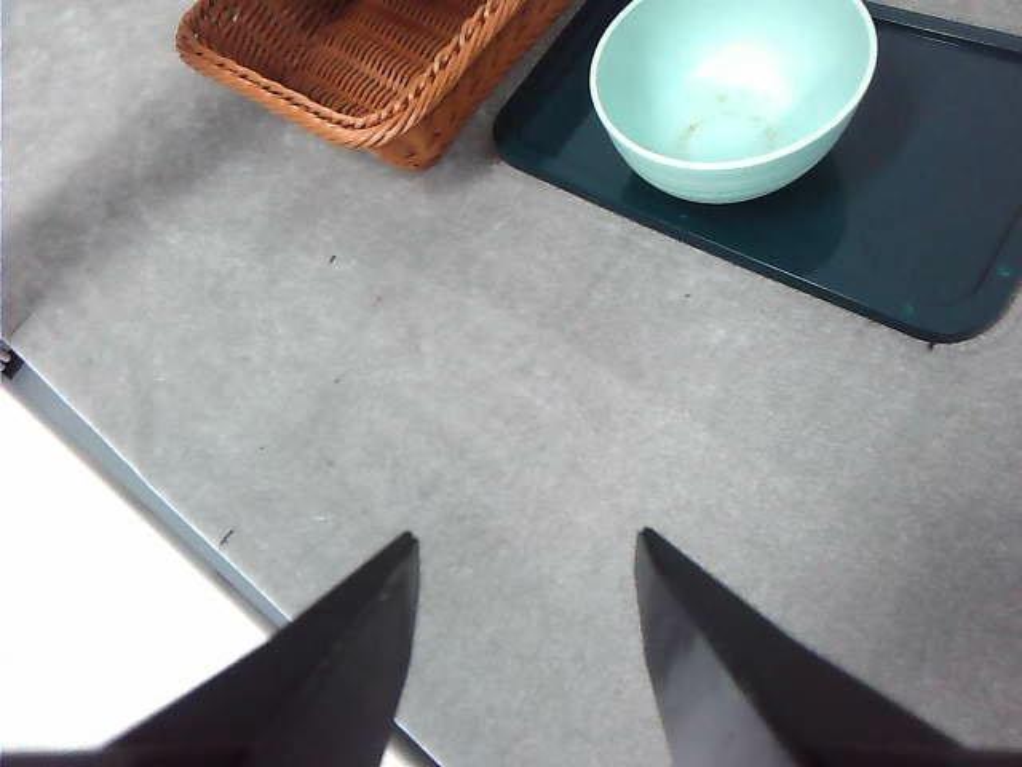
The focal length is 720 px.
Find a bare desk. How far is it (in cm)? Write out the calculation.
Location: (478, 352)
Endpoints: (402, 721), (575, 199)
Size in the image = sqrt((575 - 402)**2 + (721 - 199)**2) = 550 px
Actual size ~ 26.1 cm
Distance = focal length * actual size / size in the image = 720 * 26.1 / 550 = 34.2 cm
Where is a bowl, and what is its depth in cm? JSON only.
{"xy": [733, 88], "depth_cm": 37.2}
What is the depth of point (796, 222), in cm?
33.7
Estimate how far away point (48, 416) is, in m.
0.415
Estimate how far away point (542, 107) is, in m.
0.408
